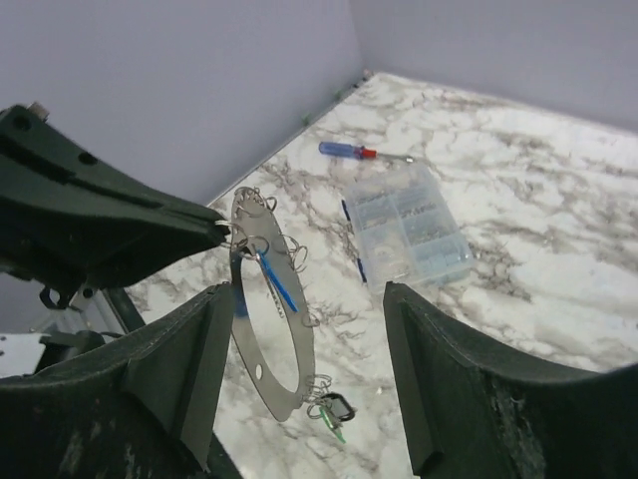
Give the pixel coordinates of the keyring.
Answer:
(267, 383)

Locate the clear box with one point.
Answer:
[409,225]

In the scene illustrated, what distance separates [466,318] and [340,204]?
28.2 centimetres

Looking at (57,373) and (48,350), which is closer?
(57,373)

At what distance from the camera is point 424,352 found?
0.093 metres

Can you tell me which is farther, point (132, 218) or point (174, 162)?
point (174, 162)

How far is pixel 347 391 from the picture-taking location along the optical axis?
1.520 feet

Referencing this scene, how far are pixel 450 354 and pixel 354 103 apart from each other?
825 mm

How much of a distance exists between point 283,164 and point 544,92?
47.6 cm

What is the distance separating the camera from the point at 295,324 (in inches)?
9.72

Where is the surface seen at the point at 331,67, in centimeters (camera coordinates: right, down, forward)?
(2.1, -39.3, 87.5)

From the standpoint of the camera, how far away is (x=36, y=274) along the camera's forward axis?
207 millimetres

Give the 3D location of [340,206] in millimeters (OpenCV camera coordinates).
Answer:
(31, -61, 658)

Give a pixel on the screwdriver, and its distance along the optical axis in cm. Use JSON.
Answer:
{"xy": [349, 150], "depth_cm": 72.0}

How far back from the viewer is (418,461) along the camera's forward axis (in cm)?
10.2

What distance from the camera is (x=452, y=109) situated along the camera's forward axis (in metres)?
0.730

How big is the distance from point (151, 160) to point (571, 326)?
69.4 centimetres

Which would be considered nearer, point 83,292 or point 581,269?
point 83,292

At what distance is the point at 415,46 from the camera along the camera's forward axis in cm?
78.3

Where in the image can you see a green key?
(332,424)

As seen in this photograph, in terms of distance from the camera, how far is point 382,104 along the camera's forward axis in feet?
2.641

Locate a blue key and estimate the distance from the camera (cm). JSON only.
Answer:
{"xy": [280, 284], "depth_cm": 23.4}
